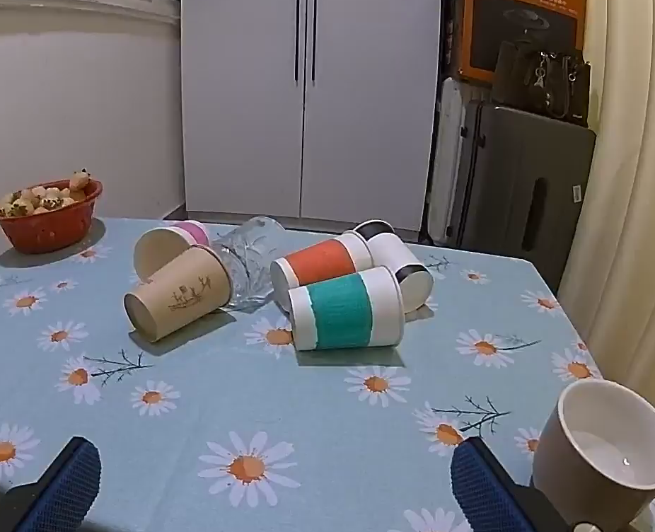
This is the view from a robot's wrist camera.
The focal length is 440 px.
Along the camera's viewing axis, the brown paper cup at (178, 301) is 36.6 centimetres out.
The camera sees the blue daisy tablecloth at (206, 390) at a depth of 32.3 centimetres.
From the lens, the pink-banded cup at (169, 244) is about 43.8 centimetres away.
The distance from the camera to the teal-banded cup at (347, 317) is 35.7 centimetres.
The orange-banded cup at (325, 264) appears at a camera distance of 42.4 centimetres.
